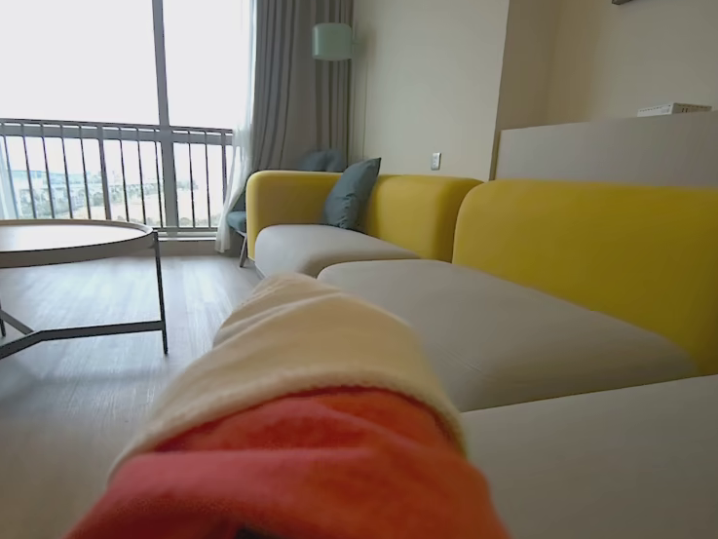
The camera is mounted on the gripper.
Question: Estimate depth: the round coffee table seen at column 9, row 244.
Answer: 1.234 m

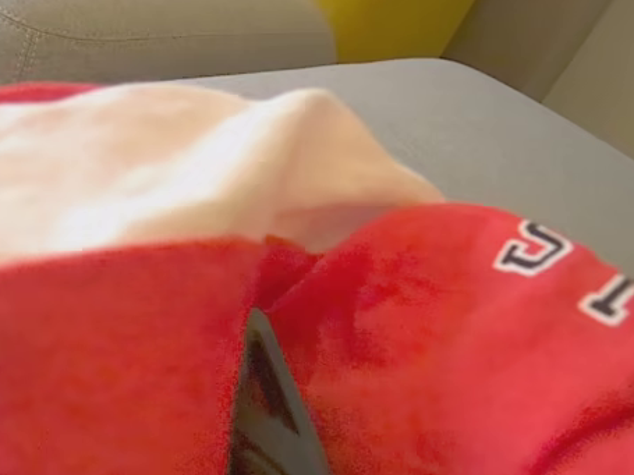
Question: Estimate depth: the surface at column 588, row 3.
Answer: 1.042 m

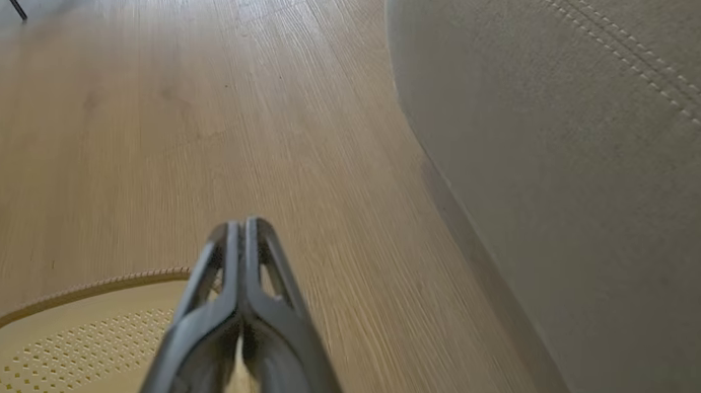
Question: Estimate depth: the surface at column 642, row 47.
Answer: 0.250 m

